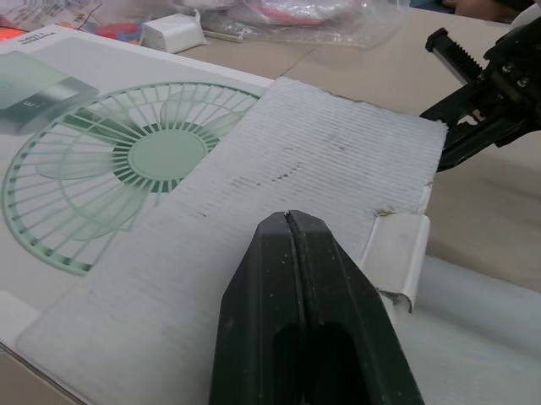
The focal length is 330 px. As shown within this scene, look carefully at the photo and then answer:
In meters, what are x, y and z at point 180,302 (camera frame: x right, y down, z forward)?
(-0.023, 0.026, 0.086)

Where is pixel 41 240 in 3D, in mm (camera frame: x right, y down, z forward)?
(-71, 12, 102)

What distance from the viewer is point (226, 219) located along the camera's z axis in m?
0.107

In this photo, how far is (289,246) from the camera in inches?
3.07

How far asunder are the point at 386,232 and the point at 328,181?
0.027m

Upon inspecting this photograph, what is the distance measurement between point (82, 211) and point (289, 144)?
0.257ft

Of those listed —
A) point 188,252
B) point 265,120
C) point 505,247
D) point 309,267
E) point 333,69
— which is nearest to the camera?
point 309,267

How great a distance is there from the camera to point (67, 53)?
0.184 metres

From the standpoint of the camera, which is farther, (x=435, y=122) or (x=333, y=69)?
(x=333, y=69)

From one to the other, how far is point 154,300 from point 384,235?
2.78 inches

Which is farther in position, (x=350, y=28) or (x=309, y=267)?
(x=350, y=28)

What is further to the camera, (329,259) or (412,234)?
(412,234)

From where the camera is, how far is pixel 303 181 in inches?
4.69

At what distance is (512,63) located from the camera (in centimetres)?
15.8

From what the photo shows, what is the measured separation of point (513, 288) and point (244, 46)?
1.146 ft

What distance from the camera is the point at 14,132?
0.439 ft

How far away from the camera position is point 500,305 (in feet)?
0.552

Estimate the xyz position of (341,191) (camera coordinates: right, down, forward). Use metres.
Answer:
(0.025, -0.004, 0.117)

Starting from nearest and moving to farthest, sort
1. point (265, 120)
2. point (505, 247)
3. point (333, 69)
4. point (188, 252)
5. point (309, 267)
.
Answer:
point (309, 267), point (188, 252), point (265, 120), point (505, 247), point (333, 69)

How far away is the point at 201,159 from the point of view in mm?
126

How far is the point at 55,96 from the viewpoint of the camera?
153mm

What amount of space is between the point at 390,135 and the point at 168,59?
0.416ft

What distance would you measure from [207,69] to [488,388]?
20.3 centimetres
